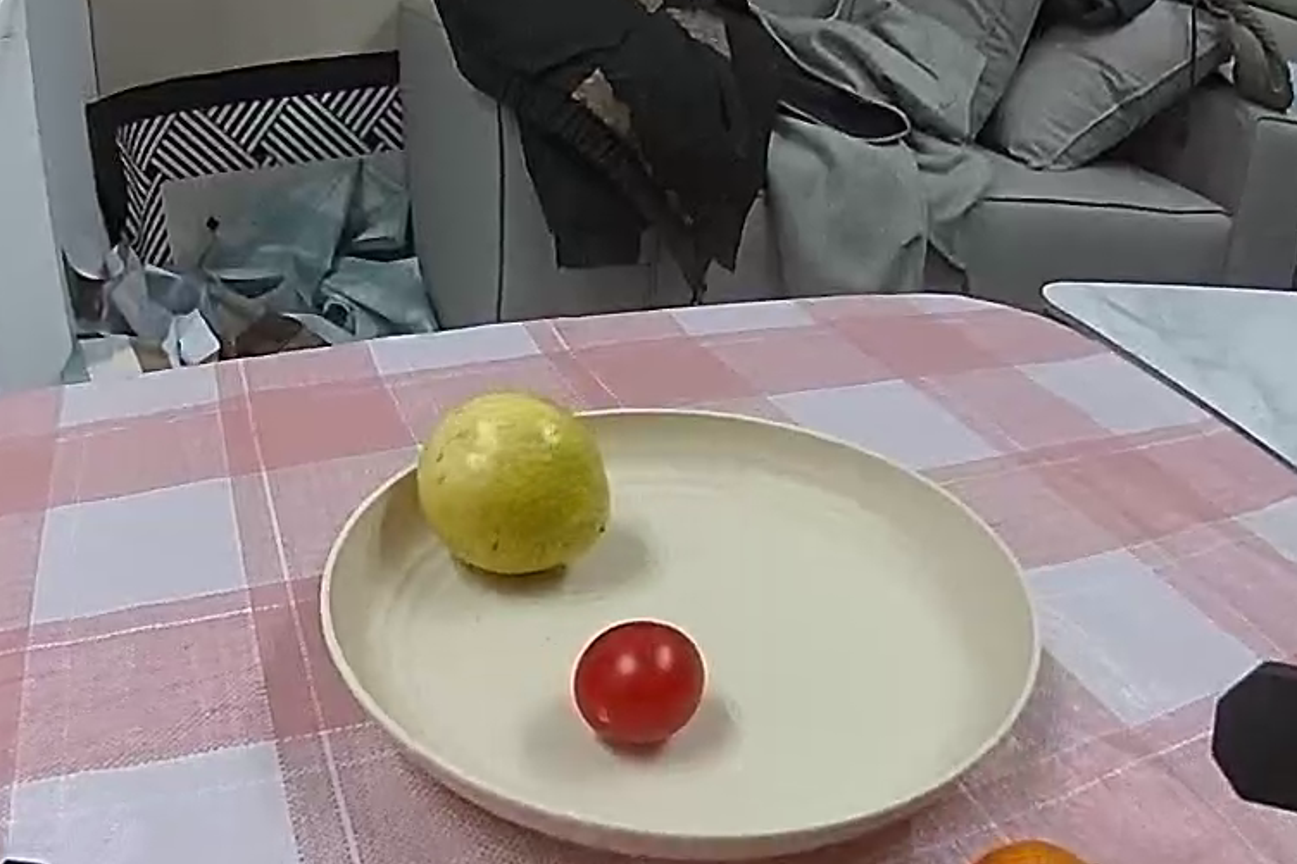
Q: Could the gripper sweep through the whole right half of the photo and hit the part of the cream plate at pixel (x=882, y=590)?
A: yes
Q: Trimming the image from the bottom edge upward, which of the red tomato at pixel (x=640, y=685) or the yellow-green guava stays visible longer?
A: the yellow-green guava
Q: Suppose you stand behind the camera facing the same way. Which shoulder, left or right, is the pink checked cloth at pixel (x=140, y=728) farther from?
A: right
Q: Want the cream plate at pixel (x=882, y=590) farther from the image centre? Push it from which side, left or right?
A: left
